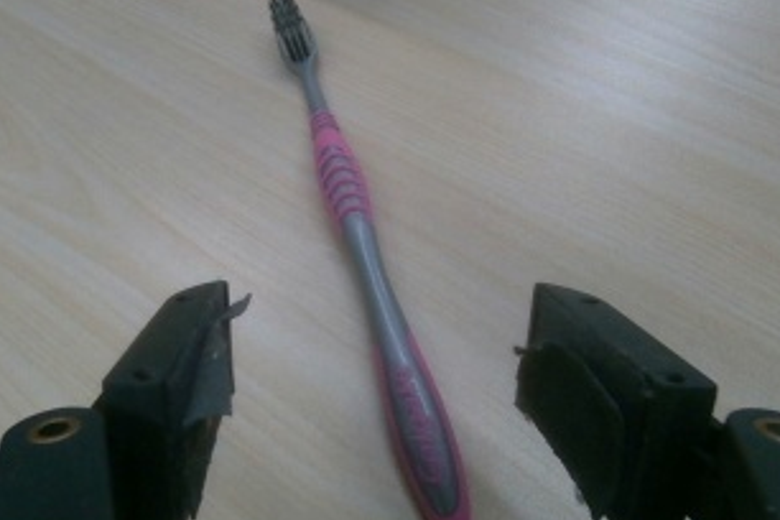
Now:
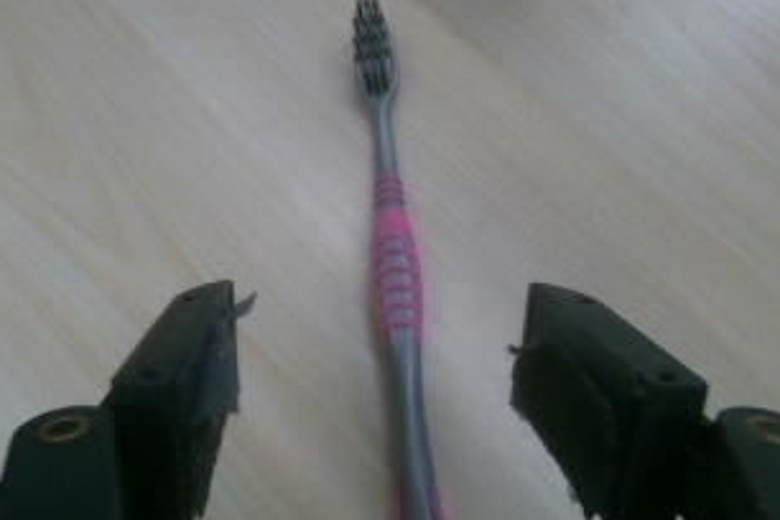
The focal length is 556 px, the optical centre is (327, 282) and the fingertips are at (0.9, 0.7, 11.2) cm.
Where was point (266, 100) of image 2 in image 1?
[206, 85]
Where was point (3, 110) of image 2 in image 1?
out of view
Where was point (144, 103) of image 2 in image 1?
[101, 106]
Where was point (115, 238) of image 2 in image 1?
[88, 208]
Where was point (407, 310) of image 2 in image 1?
[358, 208]
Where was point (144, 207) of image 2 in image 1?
[110, 180]
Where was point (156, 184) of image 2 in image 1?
[119, 162]
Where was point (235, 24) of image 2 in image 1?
[173, 39]
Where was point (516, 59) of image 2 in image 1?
[415, 26]
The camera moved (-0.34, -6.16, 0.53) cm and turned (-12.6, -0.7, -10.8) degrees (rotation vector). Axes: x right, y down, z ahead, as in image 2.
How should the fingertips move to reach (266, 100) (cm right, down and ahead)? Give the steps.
Same point in image 1: (206, 85)
Lens distortion: small
With the camera's turn undone = (206, 85) rotated by (12.6, 0.7, 10.8) degrees = (255, -88)
Parallax in y = -88 - 100 = -188 px
Pixels from centre = -88 - 282 = -370 px
Depth = (focal length × move down - pixels from centre × move ahead) / parallax = (556 × (-6.16) - (-370) × 0.53) / (-188) = (-3424.96 - (-196.1)) / (-188) = -3228.86 / (-188) = 17.2 cm
Right of the camera = (x - centre x) × depth / focal length = (266 - 327) × 17.2 / 556 = -1.9 cm
Down from the camera = (y - centre y) × depth / focal length = (100 - 282) × 17.2 / 556 = -5.6 cm
From the fingertips = (right, down, depth) - fingertips = (-1.9, -5.6, 17.2) - (0.9, 0.7, 11.2) = (-2.8, -6.3, 6.0) cm
Between the fingers? no
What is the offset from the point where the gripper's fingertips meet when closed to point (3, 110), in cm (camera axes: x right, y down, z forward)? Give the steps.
Same point in image 1: out of view, so can't triangulate
Estimated depth ≈ 17.1 cm
Right of the camera = (x - centre x) × depth / focal length = (3 - 327) × 17.1 / 556 = -10.0 cm
Down from the camera = (y - centre y) × depth / focal length = (110 - 282) × 17.1 / 556 = -5.3 cm
From the fingertips = (right, down, depth) - fingertips = (-10.0, -5.3, 17.1) - (0.9, 0.7, 11.2) = (-10.9, -6.0, 5.9) cm
Between the fingers? no
